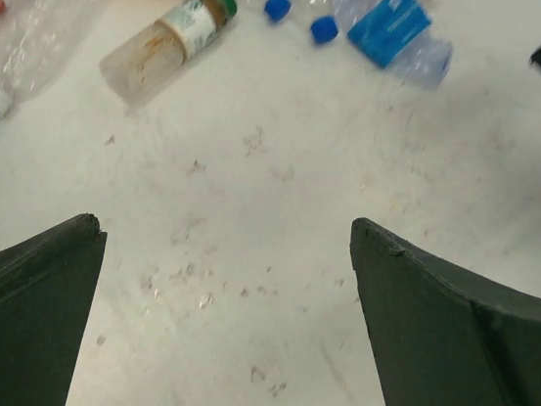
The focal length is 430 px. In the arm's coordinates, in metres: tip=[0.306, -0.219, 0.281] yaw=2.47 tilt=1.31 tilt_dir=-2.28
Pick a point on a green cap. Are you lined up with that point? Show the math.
Green cap: pixel (224, 1)
Where the gripper would land if lowered vertically: (202, 312)
Error right in the image ≈ 0.009 m
Error up in the image ≈ 0.328 m
Image right, in the arm's axes = (cos(yaw), sin(yaw)) = (cos(2.47), sin(2.47)) = (-0.783, 0.622)
Image up, in the arm's axes = (-sin(yaw), cos(yaw)) = (-0.622, -0.783)
Move = error right * image right + error up * image up = 0.009 * (-0.783, 0.622) + 0.328 * (-0.622, -0.783) = (-0.211, -0.251) m
Target = tip + move = (0.306, -0.219) + (-0.211, -0.251) = (0.095, -0.470) m
Length of the move = sqrt((-0.211)^2 + (-0.251)^2) = 0.328 m
Lined up (within 0.02 m)? 0.328 >= 0.02, so no
